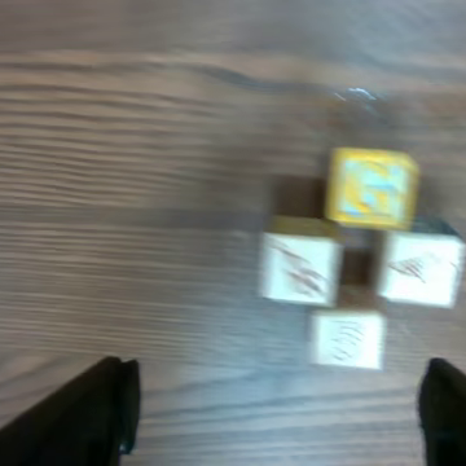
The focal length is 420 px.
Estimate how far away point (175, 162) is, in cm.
20.1
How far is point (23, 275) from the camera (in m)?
0.23
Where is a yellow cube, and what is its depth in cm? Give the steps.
Position in the image: (373, 176)
Edges: (368, 226), (376, 149)
Span in pixels = √((376 − 368)² + (226 − 149)²) = 77 px
True span ≈ 3.1 cm
Depth = focal length × true span / span in pixels = 420 × 3.1 / 77 = 16.9 cm
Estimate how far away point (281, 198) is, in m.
0.20
